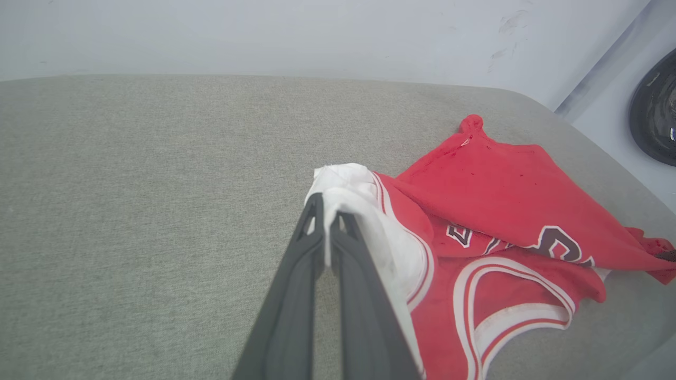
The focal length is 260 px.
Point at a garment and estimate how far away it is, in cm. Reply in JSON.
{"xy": [487, 218], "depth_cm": 25.5}
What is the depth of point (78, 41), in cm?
45.8
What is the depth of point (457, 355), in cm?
18.2
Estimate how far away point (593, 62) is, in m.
0.894
